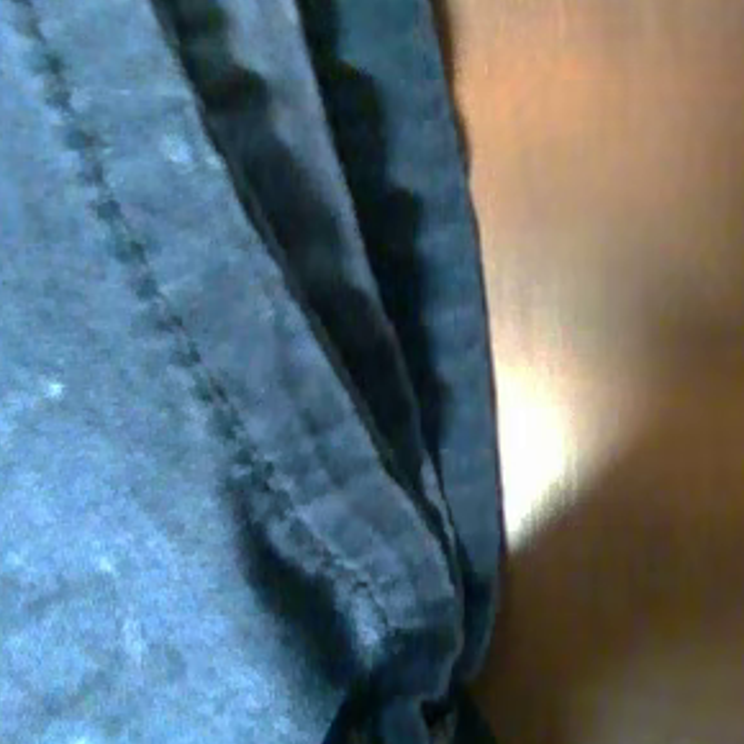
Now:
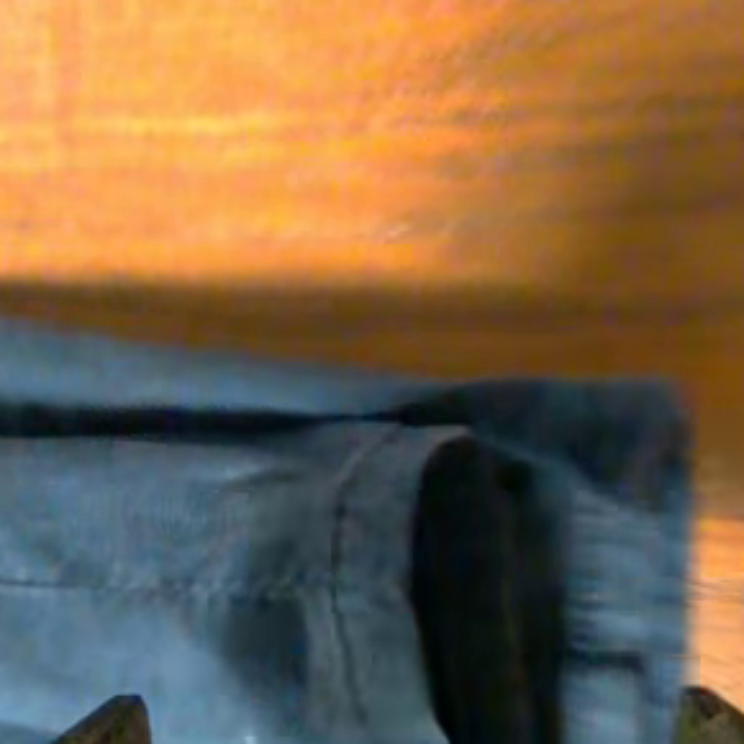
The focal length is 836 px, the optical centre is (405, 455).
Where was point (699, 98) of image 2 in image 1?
out of view
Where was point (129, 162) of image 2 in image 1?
out of view
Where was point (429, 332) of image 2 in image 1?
out of view
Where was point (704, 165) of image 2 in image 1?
out of view
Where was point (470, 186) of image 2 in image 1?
out of view
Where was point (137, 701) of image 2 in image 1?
on the gripper
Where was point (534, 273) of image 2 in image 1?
out of view
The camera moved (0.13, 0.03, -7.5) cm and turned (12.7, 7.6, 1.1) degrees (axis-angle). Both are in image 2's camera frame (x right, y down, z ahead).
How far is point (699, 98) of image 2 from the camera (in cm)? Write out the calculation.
In image 1: out of view, so can't triangulate
Depth ~ 13.6 cm
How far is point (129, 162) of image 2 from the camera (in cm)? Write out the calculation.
In image 1: out of view, so can't triangulate
Depth ~ 16.3 cm
